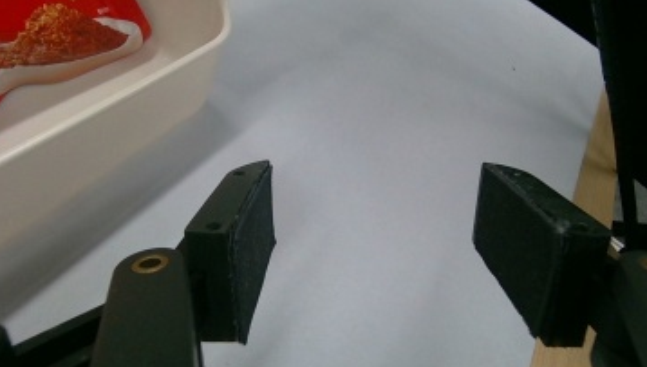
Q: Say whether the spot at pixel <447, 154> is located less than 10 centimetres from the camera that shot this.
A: No.
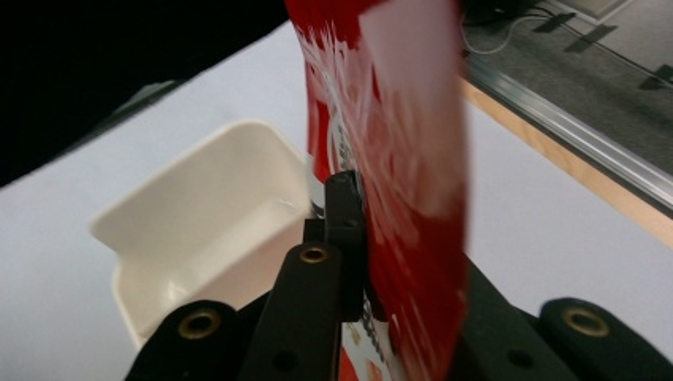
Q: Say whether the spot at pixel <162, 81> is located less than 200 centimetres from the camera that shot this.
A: Yes.
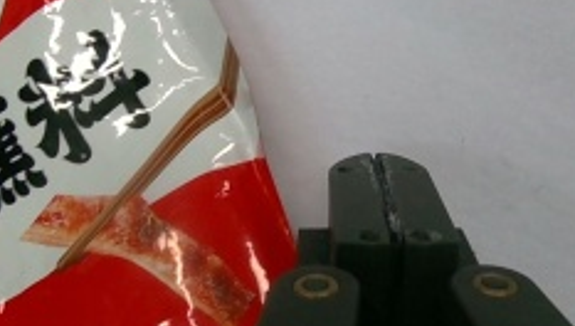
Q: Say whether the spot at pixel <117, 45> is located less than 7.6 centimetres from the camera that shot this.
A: No.
